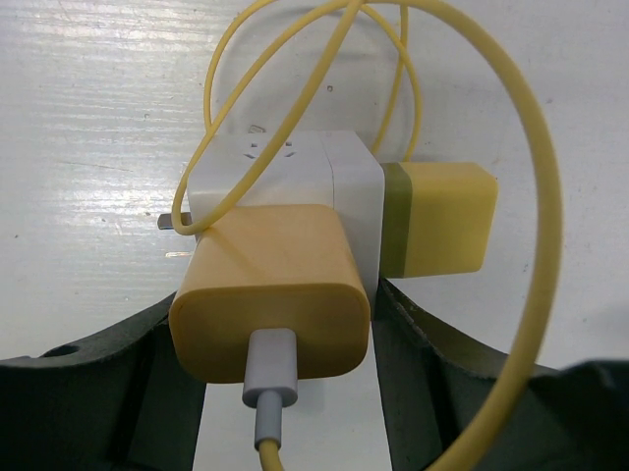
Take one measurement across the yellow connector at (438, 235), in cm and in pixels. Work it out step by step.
Real size ≈ 4.5 cm
Endpoints: (438, 274), (440, 163)
Apparent size = √((440 − 438)² + (274 − 163)²) = 111 px
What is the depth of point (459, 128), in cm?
20.6
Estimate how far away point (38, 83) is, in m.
0.17
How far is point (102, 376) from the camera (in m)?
0.06
